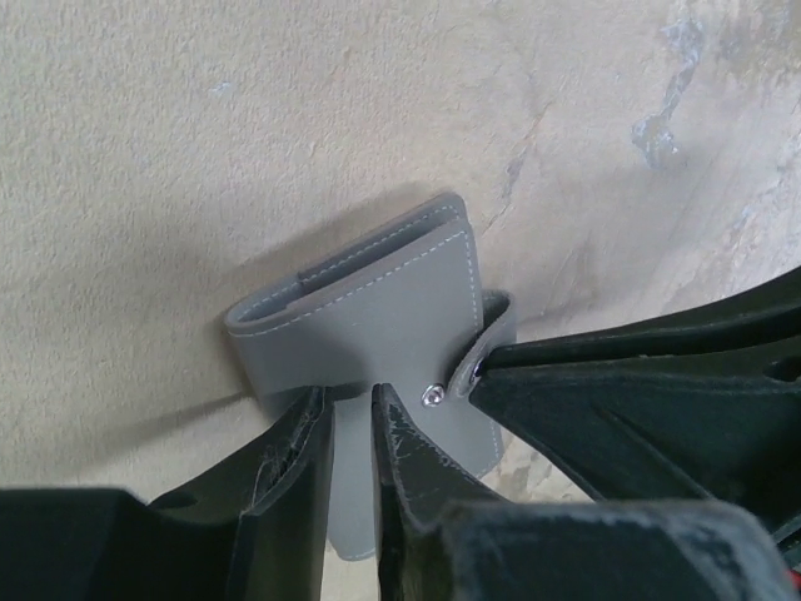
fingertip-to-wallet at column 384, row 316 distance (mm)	24
